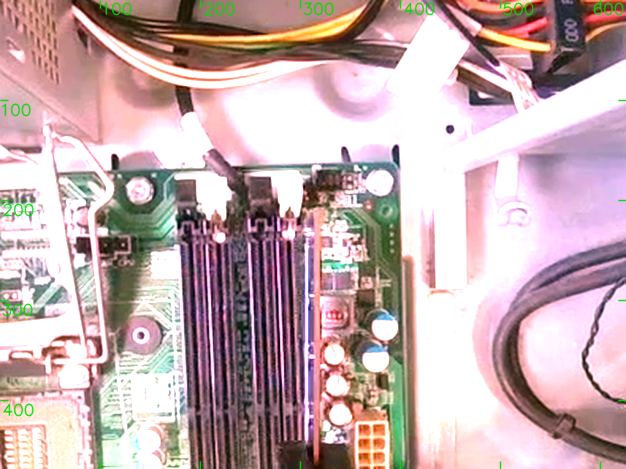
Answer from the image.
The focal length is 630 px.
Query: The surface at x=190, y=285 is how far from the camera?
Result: About 18.3 cm.
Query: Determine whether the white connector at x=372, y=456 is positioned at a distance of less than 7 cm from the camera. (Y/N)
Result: N.
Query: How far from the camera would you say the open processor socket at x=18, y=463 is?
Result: About 17.8 cm.
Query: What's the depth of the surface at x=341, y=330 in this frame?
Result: About 18.5 cm.
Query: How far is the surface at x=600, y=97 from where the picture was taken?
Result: About 11.2 cm.
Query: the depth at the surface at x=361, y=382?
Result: About 18.6 cm.
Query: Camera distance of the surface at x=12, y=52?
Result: About 12.2 cm.
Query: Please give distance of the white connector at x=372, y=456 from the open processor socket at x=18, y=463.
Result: About 10.7 cm.
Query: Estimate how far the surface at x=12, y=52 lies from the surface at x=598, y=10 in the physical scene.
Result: About 15.3 cm.
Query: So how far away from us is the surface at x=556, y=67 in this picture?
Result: About 18.0 cm.
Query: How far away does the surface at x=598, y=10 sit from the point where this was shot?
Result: About 18.4 cm.
